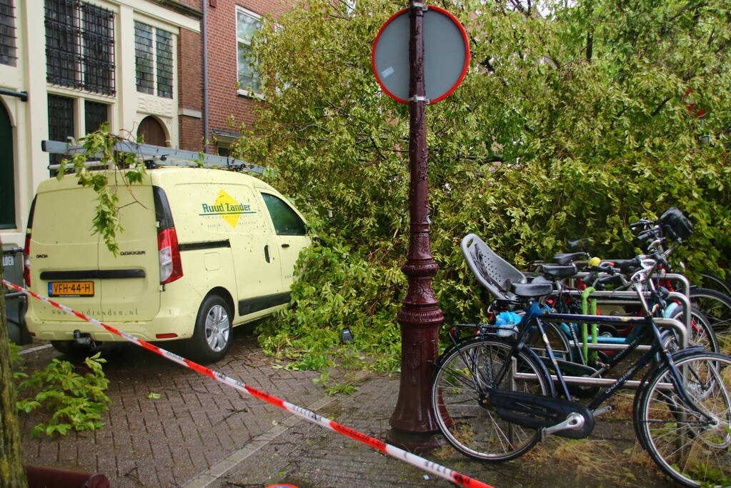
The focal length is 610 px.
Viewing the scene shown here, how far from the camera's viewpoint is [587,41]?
1070 cm

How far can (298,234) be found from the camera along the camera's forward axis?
25.6 ft

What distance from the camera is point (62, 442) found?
429cm

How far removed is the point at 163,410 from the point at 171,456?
0.92 meters

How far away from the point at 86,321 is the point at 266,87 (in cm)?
623

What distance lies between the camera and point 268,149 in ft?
31.6

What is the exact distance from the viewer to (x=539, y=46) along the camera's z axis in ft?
29.4

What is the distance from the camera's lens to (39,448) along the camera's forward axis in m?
4.19

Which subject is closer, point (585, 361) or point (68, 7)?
point (585, 361)

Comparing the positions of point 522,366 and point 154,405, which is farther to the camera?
point 154,405

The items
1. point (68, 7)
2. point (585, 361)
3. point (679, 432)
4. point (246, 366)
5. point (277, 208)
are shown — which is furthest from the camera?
point (68, 7)

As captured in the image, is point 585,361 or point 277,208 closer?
point 585,361

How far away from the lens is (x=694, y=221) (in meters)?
5.82

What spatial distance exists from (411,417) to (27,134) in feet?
31.4

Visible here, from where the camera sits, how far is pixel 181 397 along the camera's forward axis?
5.20m

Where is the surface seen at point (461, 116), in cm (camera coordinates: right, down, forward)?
(137, -183, 870)

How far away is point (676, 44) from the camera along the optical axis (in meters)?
9.31

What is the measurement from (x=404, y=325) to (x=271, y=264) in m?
3.29

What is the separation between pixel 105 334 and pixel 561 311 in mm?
3974

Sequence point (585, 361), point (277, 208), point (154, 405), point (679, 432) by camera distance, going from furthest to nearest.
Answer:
point (277, 208) → point (154, 405) → point (585, 361) → point (679, 432)

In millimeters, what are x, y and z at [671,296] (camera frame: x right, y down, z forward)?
(2089, 356, 4152)

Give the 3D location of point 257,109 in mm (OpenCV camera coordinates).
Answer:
(-1936, -2410, 10906)

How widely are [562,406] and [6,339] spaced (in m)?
2.79
